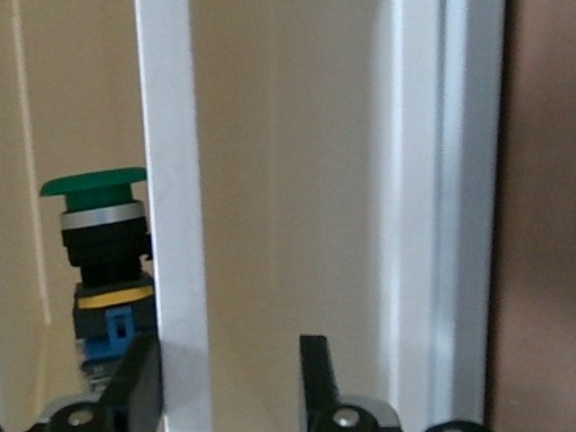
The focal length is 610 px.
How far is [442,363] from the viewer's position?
0.179 m

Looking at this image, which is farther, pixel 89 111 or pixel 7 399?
pixel 89 111

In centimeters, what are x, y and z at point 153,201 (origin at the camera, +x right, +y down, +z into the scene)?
(-3.3, -0.4, 14.8)

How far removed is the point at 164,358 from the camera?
156mm

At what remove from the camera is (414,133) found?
0.535ft

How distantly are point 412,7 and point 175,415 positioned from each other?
0.121m

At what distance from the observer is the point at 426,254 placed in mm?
172

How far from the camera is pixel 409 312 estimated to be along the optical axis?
0.578 feet

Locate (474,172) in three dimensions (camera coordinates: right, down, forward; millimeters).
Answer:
(50, -12, 165)

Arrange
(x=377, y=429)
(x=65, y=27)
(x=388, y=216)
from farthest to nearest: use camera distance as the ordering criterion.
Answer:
(x=65, y=27)
(x=388, y=216)
(x=377, y=429)

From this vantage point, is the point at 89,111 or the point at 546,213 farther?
the point at 89,111

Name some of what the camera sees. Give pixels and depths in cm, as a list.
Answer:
- green-capped button (98,248): 21.2 cm

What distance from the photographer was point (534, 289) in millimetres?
163

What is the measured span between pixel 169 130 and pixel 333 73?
89 mm

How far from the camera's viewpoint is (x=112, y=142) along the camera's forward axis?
0.402 metres

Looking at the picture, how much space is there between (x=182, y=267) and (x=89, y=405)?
40mm

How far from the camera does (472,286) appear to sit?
0.174 m

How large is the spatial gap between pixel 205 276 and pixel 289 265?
141mm
